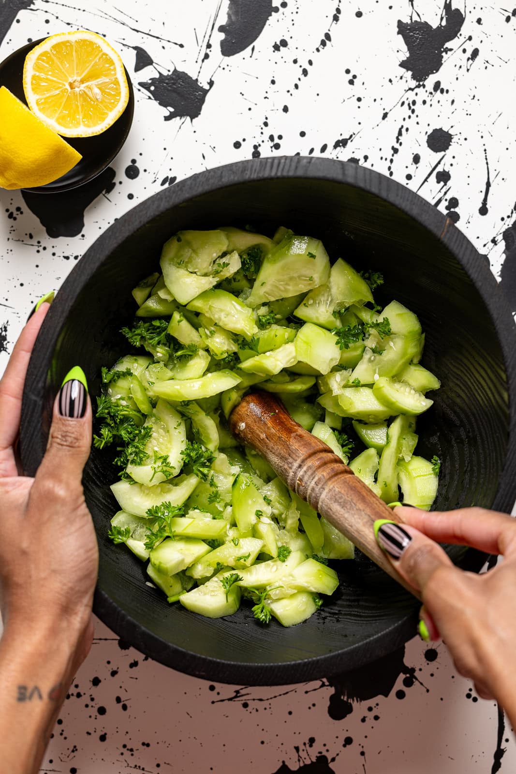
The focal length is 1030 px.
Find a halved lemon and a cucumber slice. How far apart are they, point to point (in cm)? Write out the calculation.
Halved lemon: at (76, 83), depth ≈ 58.6 cm
Cucumber slice: at (196, 386), depth ≈ 54.6 cm
Difference in the image plane ≈ 18.6 cm
Depth difference = 58.6 - 54.6 = 4.0 cm
Total distance = √(difference in the image plane² + depth difference²) = √(18.6² + 4.0²) = 19.0 cm
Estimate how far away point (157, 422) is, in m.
0.56
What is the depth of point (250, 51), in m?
0.61
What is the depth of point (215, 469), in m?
0.57
